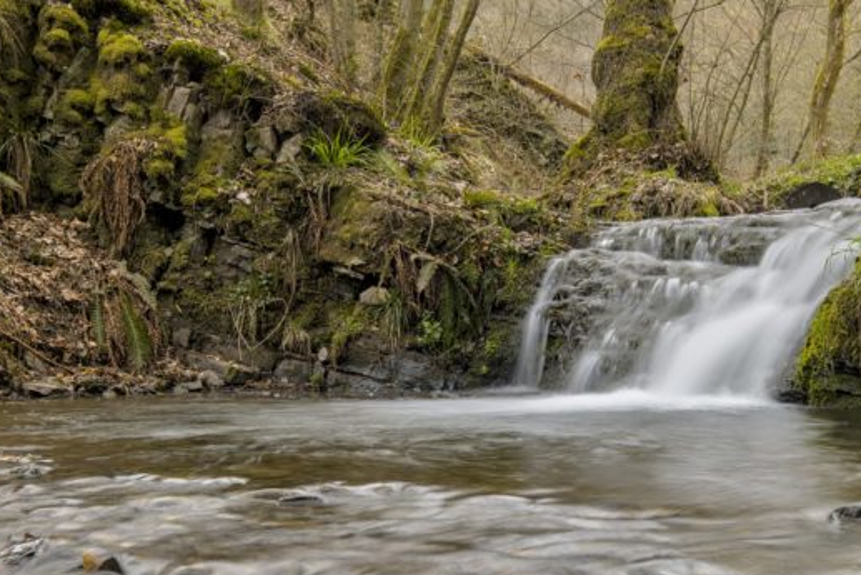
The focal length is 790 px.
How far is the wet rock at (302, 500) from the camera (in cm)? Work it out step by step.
Endpoints: (277, 499), (323, 500)
Real span ≈ 15.6 cm
Apparent span = sqrt((323 - 277)^2 + (500 - 499)^2) = 46 px
Distance = focal length * real span / apparent span = 790 * 15.6 / 46 = 267.9 cm
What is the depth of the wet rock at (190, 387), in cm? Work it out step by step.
Endpoints: (173, 389), (203, 386)
Real span ≈ 28.1 cm
Apparent span = sqrt((203 - 173)^2 + (389 - 386)^2) = 30 px
Distance = focal length * real span / apparent span = 790 * 28.1 / 30 = 740.0 cm
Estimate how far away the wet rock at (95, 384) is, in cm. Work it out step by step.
Endpoints: (75, 386), (109, 387)
Real span ≈ 29.2 cm
Apparent span = sqrt((109 - 75)^2 + (387 - 386)^2) = 34 px
Distance = focal length * real span / apparent span = 790 * 29.2 / 34 = 678.5 cm
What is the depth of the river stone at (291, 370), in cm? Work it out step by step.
Endpoints: (273, 371), (313, 371)
Real span ≈ 39.0 cm
Apparent span = 313 - 273 = 40 px
Distance = focal length * real span / apparent span = 790 * 39.0 / 40 = 770.2 cm
